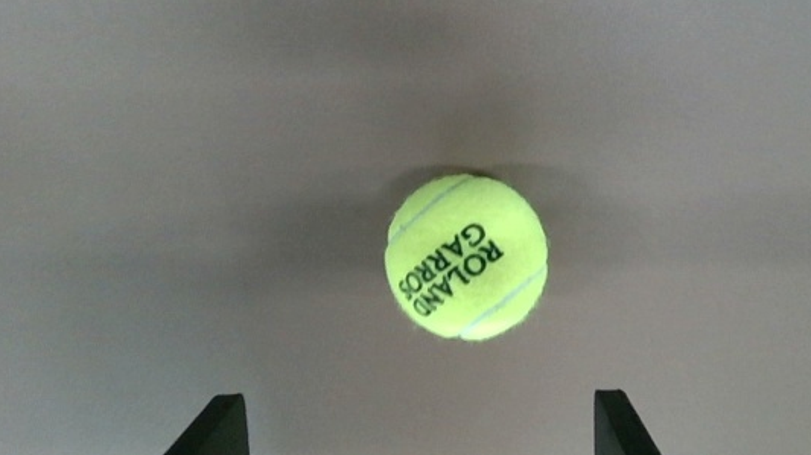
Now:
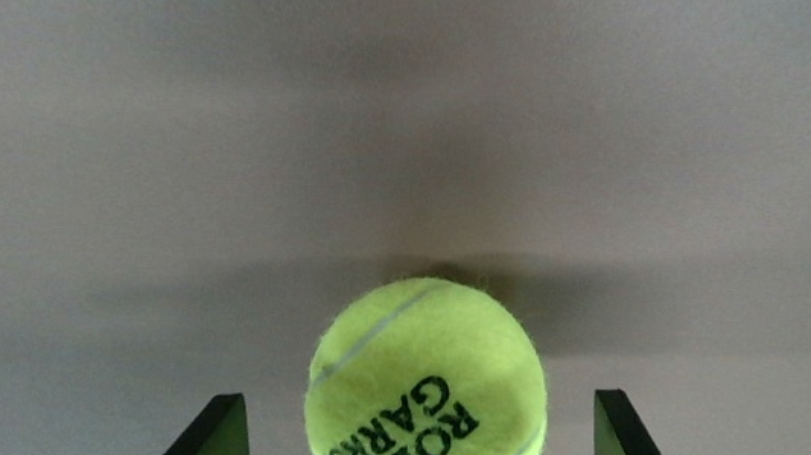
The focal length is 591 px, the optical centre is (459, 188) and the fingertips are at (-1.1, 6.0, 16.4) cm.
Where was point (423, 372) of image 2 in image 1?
[468, 222]
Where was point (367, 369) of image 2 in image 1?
[430, 222]
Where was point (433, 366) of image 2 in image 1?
[474, 219]
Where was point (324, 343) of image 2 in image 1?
[399, 213]
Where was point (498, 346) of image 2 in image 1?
[516, 213]
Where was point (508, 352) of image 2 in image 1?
[522, 217]
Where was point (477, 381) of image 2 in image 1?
[502, 231]
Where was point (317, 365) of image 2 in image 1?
[395, 226]
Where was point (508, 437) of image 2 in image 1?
[523, 267]
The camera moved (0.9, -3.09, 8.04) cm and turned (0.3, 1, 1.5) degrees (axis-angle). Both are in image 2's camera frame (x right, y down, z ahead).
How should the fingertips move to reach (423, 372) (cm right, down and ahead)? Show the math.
In image 1: (468, 222)
Lens distortion: small
Corrected for the turn = (468, 222) rotated by (-0.3, -1, -1.5) degrees = (459, 225)
Shift in y = 225 − 372 = -147 px
Pixels from centre = 225 − 188 = 37 px
Depth = (focal length × move down − pixels from centre × move ahead) / shift = (591 × (-3.09) − 37 × 8.04) / (-147) = (-1826.19 − 297.48) / (-147) = -2123.67 / (-147) = 14.4 cm
Right of the camera = (x − centre x) × depth / focal length = (423 − 459) × 14.4 / 591 = -0.9 cm
Down from the camera = (y − centre y) × depth / focal length = (372 − 188) × 14.4 / 591 = 4.5 cm
From the fingertips = (right, down, depth) − fingertips = (-0.9, 4.5, 14.4) − (-1.1, 6.0, 16.4) = (0.2, -1.5, -2.0) cm
Between the fingers? maybe
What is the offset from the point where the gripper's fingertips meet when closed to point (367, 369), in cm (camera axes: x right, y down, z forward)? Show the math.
In image 1: (430, 222)
Lens distortion: small
Corrected for the turn = (430, 222) rotated by (-0.3, -1, -1.5) degrees = (421, 226)
Shift in y = 226 − 369 = -143 px
Pixels from centre = 226 − 188 = 38 px
Depth = (focal length × move down − pixels from centre × move ahead) / shift = (591 × (-3.09) − 38 × 8.04) / (-143) = (-1826.19 − 305.52) / (-143) = -2131.71 / (-143) = 14.9 cm
Right of the camera = (x − centre x) × depth / focal length = (367 − 459) × 14.9 / 591 = -2.3 cm
Down from the camera = (y − centre y) × depth / focal length = (369 − 188) × 14.9 / 591 = 4.6 cm
From the fingertips = (right, down, depth) − fingertips = (-2.3, 4.6, 14.9) − (-1.1, 6.0, 16.4) = (-1.2, -1.4, -1.5) cm
Between the fingers? maybe
